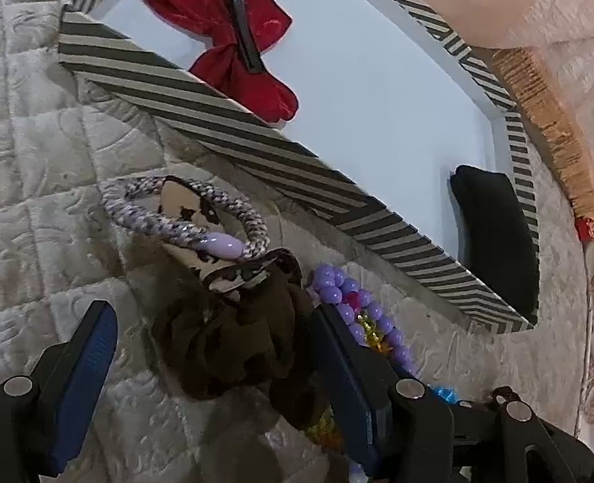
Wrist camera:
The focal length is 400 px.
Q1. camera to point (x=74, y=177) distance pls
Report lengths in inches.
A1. 5.1 inches, roughly.

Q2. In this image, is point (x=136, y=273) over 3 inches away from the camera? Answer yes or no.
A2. yes

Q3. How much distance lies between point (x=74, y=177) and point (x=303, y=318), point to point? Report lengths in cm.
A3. Somewhere around 9.7 centimetres.

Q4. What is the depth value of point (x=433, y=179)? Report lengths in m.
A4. 0.262 metres from the camera.

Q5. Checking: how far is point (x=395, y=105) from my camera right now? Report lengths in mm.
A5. Roughly 260 millimetres from the viewpoint.

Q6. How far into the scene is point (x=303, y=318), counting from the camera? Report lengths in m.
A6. Roughly 0.126 metres.

